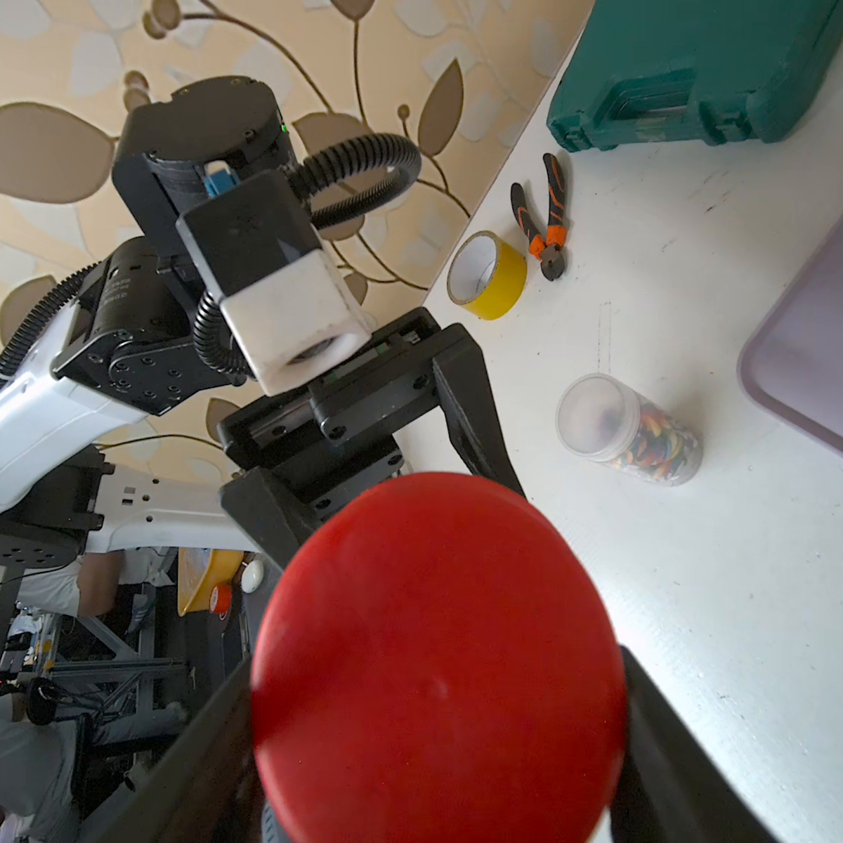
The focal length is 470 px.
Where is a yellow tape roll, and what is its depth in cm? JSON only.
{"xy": [485, 279], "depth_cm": 60.1}
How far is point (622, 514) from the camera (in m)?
0.407
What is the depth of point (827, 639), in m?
0.291
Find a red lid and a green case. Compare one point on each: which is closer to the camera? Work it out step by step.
Red lid: pixel (442, 709), depth ~ 8.1 cm
Green case: pixel (682, 68), depth ~ 40.2 cm
Depths: 8.1 < 40.2
Closer: red lid
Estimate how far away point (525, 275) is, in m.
0.564
